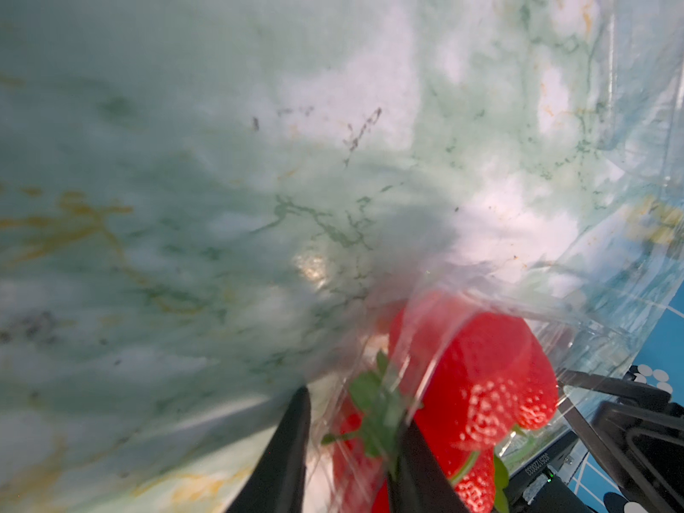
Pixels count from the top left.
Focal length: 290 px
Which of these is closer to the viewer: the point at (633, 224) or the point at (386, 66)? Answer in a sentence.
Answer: Out of the point at (633, 224) and the point at (386, 66), closest to the camera is the point at (386, 66).
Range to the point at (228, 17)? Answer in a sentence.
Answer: The estimated depth of the point at (228, 17) from the camera is 48 millimeters.
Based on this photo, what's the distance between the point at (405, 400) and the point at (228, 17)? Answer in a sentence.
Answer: The vector from the point at (405, 400) to the point at (228, 17) has a length of 96 millimeters.
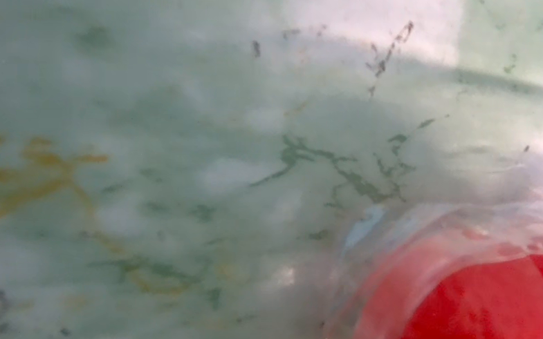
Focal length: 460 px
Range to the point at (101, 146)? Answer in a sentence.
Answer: The estimated depth of the point at (101, 146) from the camera is 78 millimeters.
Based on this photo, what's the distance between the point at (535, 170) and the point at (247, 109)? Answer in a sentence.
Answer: The vector from the point at (535, 170) to the point at (247, 109) has a length of 76 millimeters.
